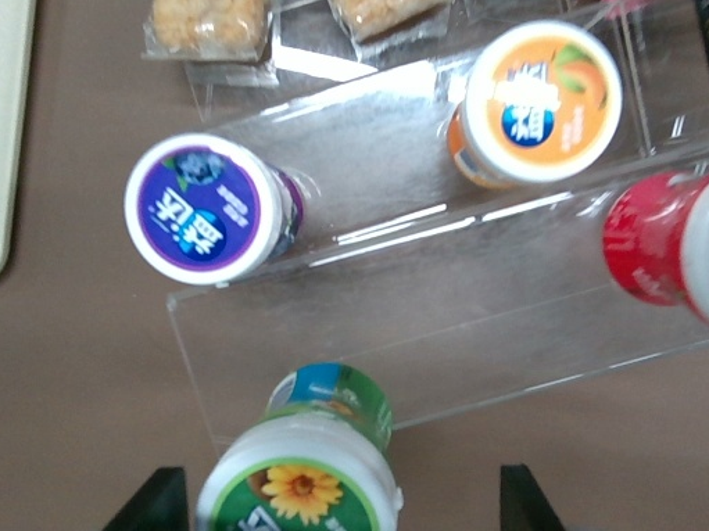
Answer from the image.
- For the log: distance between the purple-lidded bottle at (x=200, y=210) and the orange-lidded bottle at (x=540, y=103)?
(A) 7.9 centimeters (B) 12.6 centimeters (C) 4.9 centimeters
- B
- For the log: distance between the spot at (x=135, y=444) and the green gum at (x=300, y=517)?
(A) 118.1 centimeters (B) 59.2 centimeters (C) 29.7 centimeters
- C
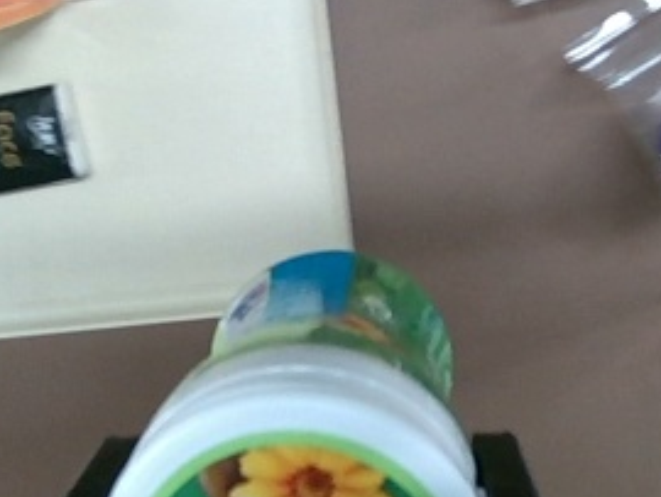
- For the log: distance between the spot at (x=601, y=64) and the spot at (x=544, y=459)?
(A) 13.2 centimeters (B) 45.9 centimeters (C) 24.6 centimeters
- C
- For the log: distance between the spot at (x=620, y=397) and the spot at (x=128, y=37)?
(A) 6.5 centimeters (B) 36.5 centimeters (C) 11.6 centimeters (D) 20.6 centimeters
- B
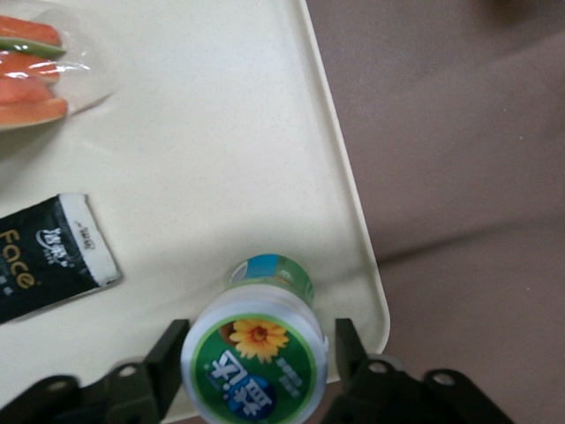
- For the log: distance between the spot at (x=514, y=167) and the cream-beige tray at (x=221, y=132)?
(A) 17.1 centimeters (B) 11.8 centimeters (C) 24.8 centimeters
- A
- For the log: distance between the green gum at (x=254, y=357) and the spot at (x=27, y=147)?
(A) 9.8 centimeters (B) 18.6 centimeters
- B
